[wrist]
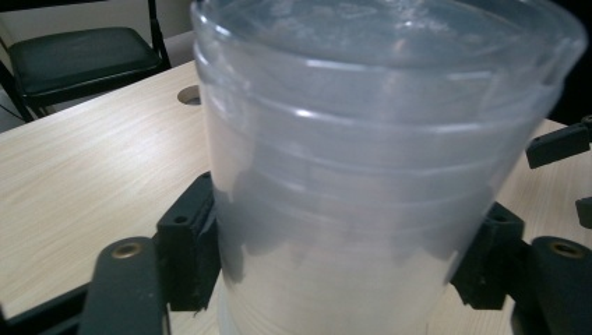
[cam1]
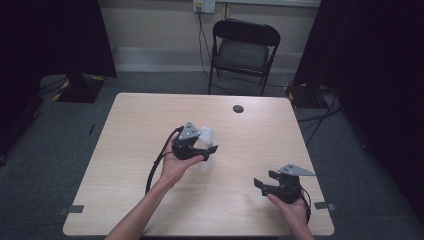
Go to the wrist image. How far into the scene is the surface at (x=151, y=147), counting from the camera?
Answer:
~304mm
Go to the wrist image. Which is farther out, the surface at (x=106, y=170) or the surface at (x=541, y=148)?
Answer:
The surface at (x=106, y=170)
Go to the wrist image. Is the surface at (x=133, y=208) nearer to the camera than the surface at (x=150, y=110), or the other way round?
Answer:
The surface at (x=133, y=208)
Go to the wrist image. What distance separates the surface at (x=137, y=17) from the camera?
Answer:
~1274mm
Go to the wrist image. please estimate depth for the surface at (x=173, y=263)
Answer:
~71mm
